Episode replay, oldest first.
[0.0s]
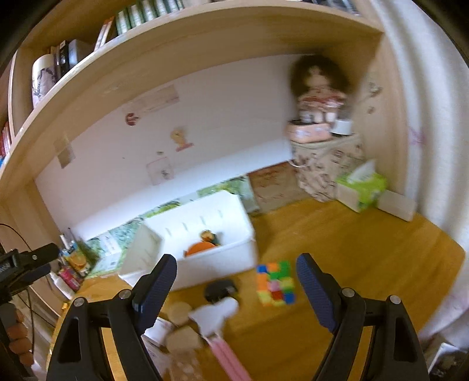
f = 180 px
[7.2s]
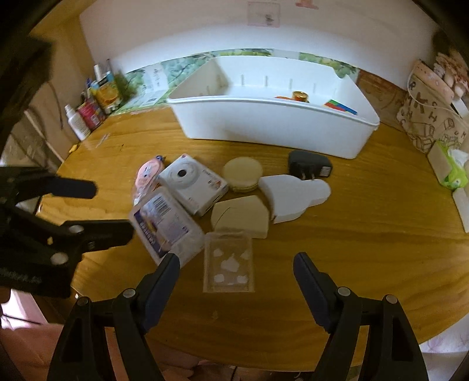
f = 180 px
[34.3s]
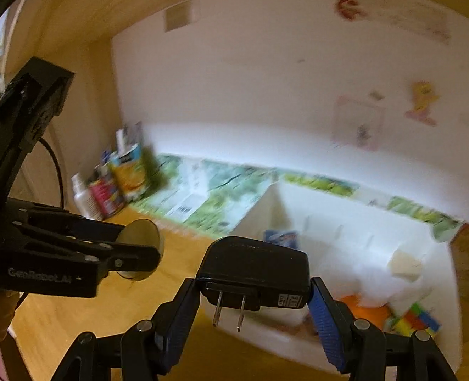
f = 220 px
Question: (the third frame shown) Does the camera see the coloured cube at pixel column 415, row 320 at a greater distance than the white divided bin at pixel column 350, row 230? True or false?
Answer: false

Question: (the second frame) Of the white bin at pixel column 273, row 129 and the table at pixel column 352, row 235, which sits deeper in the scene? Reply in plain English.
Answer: The white bin lies farther out.

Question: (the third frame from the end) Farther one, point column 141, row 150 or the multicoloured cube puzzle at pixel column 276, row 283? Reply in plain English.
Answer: Probably point column 141, row 150.

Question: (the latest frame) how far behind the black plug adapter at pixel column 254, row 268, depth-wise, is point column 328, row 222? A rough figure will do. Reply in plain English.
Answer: 25 centimeters farther.

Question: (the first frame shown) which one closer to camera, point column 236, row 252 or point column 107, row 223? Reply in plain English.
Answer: Point column 236, row 252 sits closer.

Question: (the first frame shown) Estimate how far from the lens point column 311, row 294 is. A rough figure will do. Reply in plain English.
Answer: I'd say 8 centimeters.

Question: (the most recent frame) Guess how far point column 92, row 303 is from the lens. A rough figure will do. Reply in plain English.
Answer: Point column 92, row 303 sits about 27 centimeters away.

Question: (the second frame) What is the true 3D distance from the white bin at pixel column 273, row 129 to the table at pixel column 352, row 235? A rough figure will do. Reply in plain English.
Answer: I get 17 centimeters.

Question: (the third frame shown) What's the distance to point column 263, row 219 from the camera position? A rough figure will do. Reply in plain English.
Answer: Roughly 35 centimeters from the viewpoint.

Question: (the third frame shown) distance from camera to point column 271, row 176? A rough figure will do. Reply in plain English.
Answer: Estimated at 39 centimeters.

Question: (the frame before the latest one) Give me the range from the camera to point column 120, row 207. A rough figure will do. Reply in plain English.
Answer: Approximately 24 centimeters.

